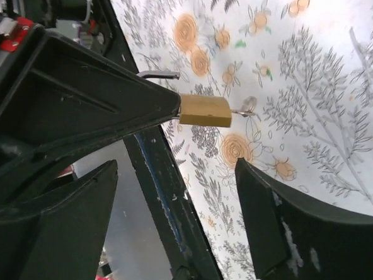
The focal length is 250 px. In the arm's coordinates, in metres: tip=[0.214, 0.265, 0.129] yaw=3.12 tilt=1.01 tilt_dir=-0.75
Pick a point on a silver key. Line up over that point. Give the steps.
Silver key: pixel (245, 109)
Going straight down, the gripper lands at: (277, 132)
Error right in the image ~ -0.035 m
Error up in the image ~ 0.016 m
Image right, in the arm's axes = (cos(yaw), sin(yaw)) = (cos(3.12), sin(3.12)) = (-1.000, 0.022)
Image up, in the arm's axes = (-sin(yaw), cos(yaw)) = (-0.022, -1.000)
Move = error right * image right + error up * image up = -0.035 * (-1.000, 0.022) + 0.016 * (-0.022, -1.000) = (0.035, -0.017) m
Target = tip + move = (0.214, 0.265) + (0.035, -0.017) = (0.249, 0.248) m
Distance to move = sqrt(0.035**2 + (-0.017)**2) = 0.039 m
Lined up already (within 0.02 m)? 0.039 >= 0.02, so no
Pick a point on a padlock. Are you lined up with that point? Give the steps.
Padlock: pixel (204, 110)
Going straight down, the gripper lands at: (277, 132)
Error right in the image ~ 0.005 m (measured in the arm's xy plane; from this camera angle, the point appears left of the landing spot)
Error up in the image ~ 0.032 m
Image right, in the arm's axes = (cos(yaw), sin(yaw)) = (cos(3.12), sin(3.12)) = (-1.000, 0.022)
Image up, in the arm's axes = (-sin(yaw), cos(yaw)) = (-0.022, -1.000)
Move = error right * image right + error up * image up = 0.005 * (-1.000, 0.022) + 0.032 * (-0.022, -1.000) = (-0.006, -0.032) m
Target = tip + move = (0.214, 0.265) + (-0.006, -0.032) = (0.208, 0.233) m
Distance to move = sqrt((-0.006)**2 + (-0.032)**2) = 0.033 m
Lined up (within 0.02 m)? 0.033 >= 0.02, so no
